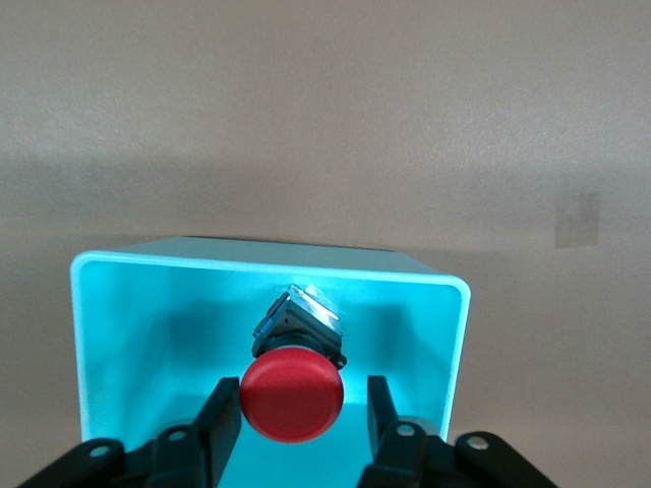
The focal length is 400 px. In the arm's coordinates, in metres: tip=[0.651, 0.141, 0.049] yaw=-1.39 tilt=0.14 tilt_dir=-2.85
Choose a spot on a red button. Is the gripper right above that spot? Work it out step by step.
Red button: at (291, 395)
Going straight down, the gripper lands at: (303, 397)
Error right in the picture ≈ -0.004 m
Error up in the picture ≈ 0.013 m
Picture right, in the arm's axes = (cos(yaw), sin(yaw)) = (cos(-1.39), sin(-1.39)) = (0.180, -0.984)
Picture up, in the arm's axes = (-sin(yaw), cos(yaw)) = (0.984, 0.180)
Move = error right × picture right + error up × picture up = -0.004 × (0.180, -0.984) + 0.013 × (0.984, 0.180) = (0.012, 0.006) m
New position = tip + move = (0.651, 0.141) + (0.012, 0.006) = (0.663, 0.147) m
Distance to move = √(0.012² + 0.006²) = 0.013 m
Lined up (within 0.02 m)? 0.013 < 0.02, so yes
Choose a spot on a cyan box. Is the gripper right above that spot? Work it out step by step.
Cyan box: at (107, 336)
Going straight down, the gripper lands at: (303, 397)
Error right in the picture ≈ -0.079 m
Error up in the picture ≈ 0.029 m
Picture right, in the arm's axes = (cos(yaw), sin(yaw)) = (cos(-1.39), sin(-1.39)) = (0.180, -0.984)
Picture up, in the arm's axes = (-sin(yaw), cos(yaw)) = (0.984, 0.180)
Move = error right × picture right + error up × picture up = -0.079 × (0.180, -0.984) + 0.029 × (0.984, 0.180) = (0.014, 0.083) m
New position = tip + move = (0.651, 0.141) + (0.014, 0.083) = (0.665, 0.224) m
Distance to move = √(0.014² + 0.083²) = 0.084 m
Lined up (within 0.02 m)? 0.084 ≥ 0.02, so no
